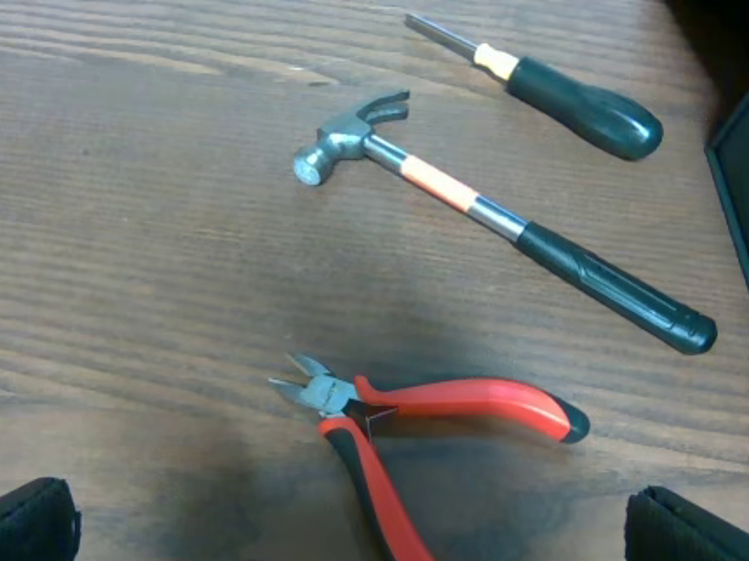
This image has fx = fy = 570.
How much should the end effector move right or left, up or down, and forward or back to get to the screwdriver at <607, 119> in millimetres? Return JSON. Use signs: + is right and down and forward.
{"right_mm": 115, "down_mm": -39, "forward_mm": 200}
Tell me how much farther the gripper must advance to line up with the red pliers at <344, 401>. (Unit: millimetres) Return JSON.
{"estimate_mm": 90}
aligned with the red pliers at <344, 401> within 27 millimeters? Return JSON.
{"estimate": false}
